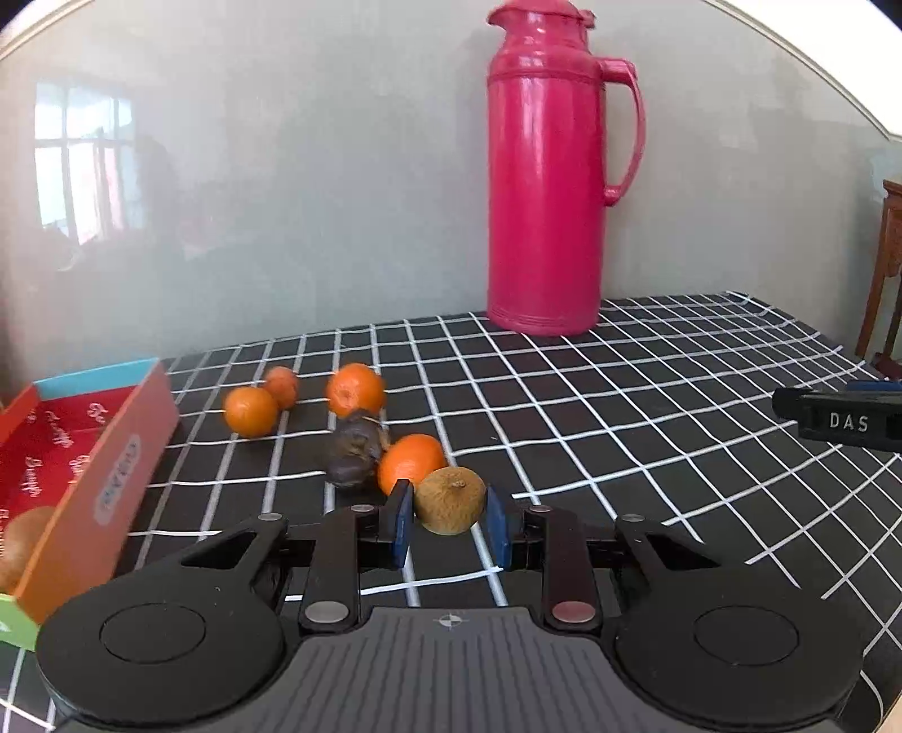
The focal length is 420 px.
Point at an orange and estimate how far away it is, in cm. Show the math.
Position in the image: (415, 456)
Opposite edges: (379, 483), (438, 441)
Apparent size = sqrt((438 - 379)^2 + (483 - 441)^2) = 72 px
Physical size: about 4.0 cm
Distance = focal length * physical size / apparent size = 420 * 4.0 / 72 = 23.3 cm
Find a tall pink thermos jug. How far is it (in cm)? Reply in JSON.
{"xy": [549, 191], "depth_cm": 37.8}
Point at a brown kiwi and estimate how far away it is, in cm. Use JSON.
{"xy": [449, 499], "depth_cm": 13.1}
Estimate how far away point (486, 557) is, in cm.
20.0
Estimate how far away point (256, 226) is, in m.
0.424
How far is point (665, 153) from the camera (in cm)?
48.4
